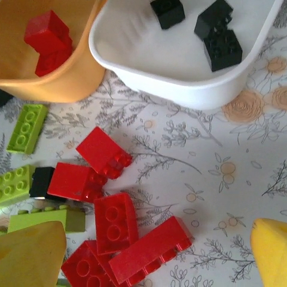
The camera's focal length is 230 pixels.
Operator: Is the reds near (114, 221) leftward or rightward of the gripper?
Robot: Left.
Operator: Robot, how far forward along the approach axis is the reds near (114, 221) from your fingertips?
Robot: Roughly 8.5 centimeters.
